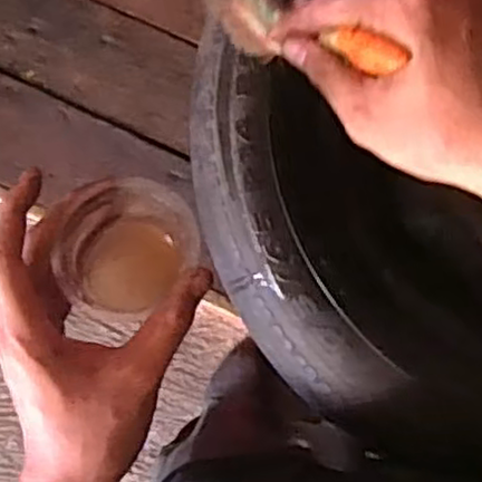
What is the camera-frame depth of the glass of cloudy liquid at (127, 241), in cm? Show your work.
Opposite edges: (52, 254), (201, 254)
Physical size parallel to the image plane ~ 7.8 cm
Apparent size = 201 - 52 = 149 px
Focal length ~ 790 px
Depth = focal length * physical size / apparent size = 790 * 7.8 / 149 = 41.4 cm
